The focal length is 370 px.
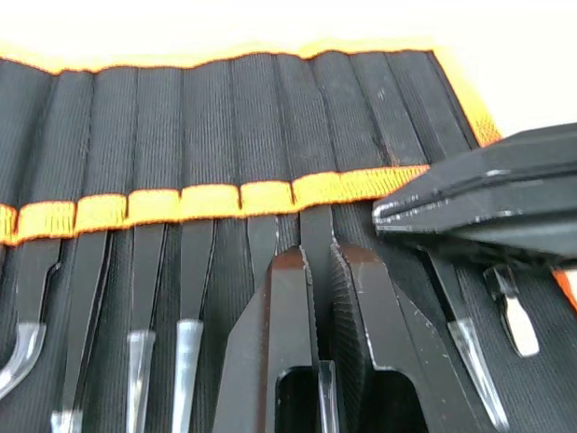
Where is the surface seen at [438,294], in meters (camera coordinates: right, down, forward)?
(0.041, 0.021, 0.101)

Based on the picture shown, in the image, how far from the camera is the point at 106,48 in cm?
14.1

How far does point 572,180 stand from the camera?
8.1 centimetres

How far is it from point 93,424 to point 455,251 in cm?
9.8

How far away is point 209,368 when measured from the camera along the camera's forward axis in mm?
89

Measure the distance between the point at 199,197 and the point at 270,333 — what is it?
0.172ft

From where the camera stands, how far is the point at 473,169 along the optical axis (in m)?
0.090

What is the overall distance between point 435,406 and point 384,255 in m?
0.056

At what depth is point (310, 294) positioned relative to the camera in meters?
0.072

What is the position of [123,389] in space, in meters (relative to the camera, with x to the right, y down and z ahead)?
(-0.039, 0.041, 0.086)

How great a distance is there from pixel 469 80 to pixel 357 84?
4.6 centimetres

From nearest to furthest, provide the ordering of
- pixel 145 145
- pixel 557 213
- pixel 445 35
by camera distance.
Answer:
pixel 557 213
pixel 145 145
pixel 445 35

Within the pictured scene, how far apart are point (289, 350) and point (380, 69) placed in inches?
4.60

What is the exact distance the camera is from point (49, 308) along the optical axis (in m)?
0.092

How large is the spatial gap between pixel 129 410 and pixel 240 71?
0.108m

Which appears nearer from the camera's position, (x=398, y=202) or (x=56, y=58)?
(x=398, y=202)

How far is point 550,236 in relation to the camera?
0.085 meters

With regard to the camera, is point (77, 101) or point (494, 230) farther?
point (77, 101)

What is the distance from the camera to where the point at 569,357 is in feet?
0.319

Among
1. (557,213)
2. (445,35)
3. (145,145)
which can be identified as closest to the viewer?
(557,213)

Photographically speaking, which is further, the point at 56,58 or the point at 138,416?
the point at 56,58

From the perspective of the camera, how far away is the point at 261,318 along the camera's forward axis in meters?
0.066

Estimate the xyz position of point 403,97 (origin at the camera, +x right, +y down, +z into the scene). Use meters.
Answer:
(0.042, -0.044, 0.135)
